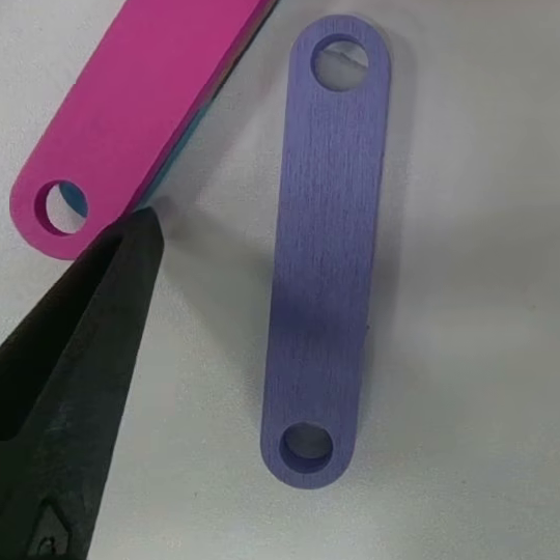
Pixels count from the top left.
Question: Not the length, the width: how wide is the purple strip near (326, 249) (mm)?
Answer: 18 mm.

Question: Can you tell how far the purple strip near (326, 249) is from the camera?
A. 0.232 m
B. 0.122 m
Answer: B

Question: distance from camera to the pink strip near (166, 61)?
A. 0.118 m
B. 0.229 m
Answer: A

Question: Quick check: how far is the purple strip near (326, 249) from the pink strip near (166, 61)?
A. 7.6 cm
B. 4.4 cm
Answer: B

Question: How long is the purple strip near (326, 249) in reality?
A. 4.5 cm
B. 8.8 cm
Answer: B

